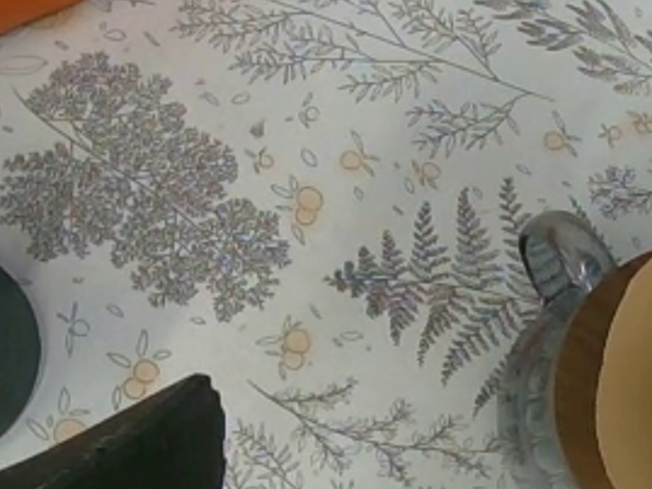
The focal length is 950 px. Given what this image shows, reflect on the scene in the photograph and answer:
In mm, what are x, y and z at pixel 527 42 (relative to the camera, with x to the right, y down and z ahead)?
(90, -90, 418)

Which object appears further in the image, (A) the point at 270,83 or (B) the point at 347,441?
(A) the point at 270,83

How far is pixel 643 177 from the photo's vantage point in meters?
0.403

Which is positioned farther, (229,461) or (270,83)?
(270,83)

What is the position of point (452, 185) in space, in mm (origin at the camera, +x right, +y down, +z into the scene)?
(54, -25, 407)

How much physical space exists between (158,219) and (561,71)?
18.4 cm

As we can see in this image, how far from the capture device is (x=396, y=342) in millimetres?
394

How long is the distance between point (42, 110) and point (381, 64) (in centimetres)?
14.2

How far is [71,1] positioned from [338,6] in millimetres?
110

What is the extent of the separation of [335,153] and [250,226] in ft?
0.154

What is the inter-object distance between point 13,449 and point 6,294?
0.061m

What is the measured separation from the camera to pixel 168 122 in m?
0.419

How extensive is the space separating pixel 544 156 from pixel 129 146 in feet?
0.574

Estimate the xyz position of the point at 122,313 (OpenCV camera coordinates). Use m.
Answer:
(-0.080, 0.028, 0.403)

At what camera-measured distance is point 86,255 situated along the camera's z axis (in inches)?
16.10

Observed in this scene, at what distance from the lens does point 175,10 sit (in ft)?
1.407

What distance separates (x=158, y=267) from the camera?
406mm

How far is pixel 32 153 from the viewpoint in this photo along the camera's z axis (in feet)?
1.374

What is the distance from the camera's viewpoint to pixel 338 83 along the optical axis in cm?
41.8

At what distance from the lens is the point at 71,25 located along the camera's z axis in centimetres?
43.0
